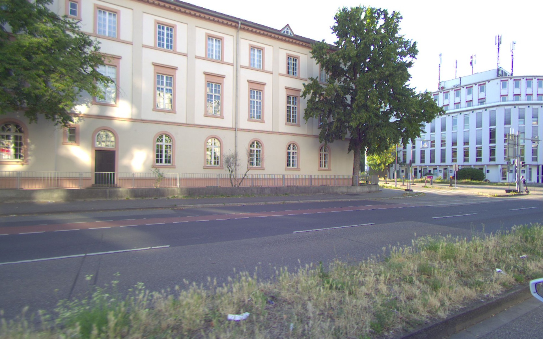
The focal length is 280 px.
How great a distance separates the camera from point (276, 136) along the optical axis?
23860 millimetres

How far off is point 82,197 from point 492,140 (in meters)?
71.5

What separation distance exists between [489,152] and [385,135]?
5818 centimetres

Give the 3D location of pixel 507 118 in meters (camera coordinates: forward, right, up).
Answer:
(57.41, 48.20, 10.46)

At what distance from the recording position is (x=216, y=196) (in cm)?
1626

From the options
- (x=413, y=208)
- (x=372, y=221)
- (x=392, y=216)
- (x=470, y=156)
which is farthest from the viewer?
(x=470, y=156)

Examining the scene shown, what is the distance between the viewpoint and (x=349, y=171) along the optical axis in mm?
27943

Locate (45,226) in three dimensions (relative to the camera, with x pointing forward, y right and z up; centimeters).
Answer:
(766, -627, -147)

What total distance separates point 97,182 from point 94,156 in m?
1.66

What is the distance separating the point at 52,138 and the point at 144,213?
415 inches

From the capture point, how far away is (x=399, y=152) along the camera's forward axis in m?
75.2

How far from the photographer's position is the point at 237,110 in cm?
2227

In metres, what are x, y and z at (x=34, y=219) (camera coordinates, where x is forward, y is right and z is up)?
(8.79, -7.55, -1.47)

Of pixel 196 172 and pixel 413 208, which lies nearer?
pixel 413 208

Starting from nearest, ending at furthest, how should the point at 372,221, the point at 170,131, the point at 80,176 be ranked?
the point at 372,221
the point at 80,176
the point at 170,131

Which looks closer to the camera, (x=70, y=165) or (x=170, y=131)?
(x=70, y=165)

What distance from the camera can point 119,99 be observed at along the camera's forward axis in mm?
18264

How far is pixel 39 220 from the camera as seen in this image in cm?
866

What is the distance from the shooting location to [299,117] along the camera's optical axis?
2507 centimetres

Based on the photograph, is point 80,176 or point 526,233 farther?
point 80,176

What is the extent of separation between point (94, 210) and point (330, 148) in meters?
20.3

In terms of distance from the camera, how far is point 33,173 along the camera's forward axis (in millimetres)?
15818

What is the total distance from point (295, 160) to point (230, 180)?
745cm
